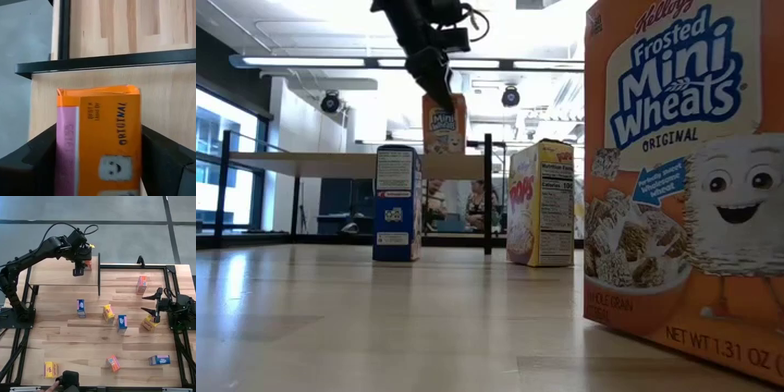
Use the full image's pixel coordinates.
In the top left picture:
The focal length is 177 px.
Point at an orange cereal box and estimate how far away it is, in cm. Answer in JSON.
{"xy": [98, 142], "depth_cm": 7.7}
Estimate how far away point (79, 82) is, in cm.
21.0
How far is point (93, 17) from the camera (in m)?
0.380
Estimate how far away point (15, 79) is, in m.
1.472
